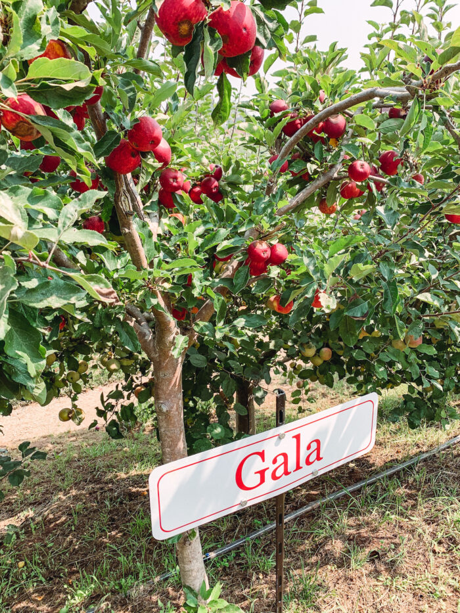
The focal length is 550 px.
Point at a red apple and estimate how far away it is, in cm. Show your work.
Pixel: (54, 51)
Edge pixels: (27, 60), (68, 47)
Size in the image = √((68 − 27)² + (60 − 47)²) = 43 px
Actual size ≈ 6.5 cm
Depth = focal length × actual size ÷ size in the image = 550 × 6.5 ÷ 43 = 83.1 cm
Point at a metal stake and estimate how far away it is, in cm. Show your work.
Pixel: (279, 516)
Edge pixels: (279, 612), (281, 389)
Size in the image = √((281 − 279)² + (612 − 389)²) = 223 px
Actual size ≈ 51.3 cm
Depth = focal length × actual size ÷ size in the image = 550 × 51.3 ÷ 223 = 126.5 cm
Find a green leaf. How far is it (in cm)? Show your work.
Pixel: (193, 58)
Edge pixels: (188, 92), (198, 22)
Size in the image = √((198 − 188)² + (92 − 22)²) = 71 px
Actual size ≈ 9.8 cm
Depth = focal length × actual size ÷ size in the image = 550 × 9.8 ÷ 71 = 75.9 cm
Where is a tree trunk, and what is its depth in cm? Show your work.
Pixel: (174, 436)
Edge pixels: (160, 316), (196, 590)
Size in the image = √((196 − 160)² + (590 − 316)²) = 276 px
Actual size ≈ 68.1 cm
Depth = focal length × actual size ÷ size in the image = 550 × 68.1 ÷ 276 = 135.7 cm
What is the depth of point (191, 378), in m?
1.876
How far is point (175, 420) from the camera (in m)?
1.364
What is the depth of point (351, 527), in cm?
189.9
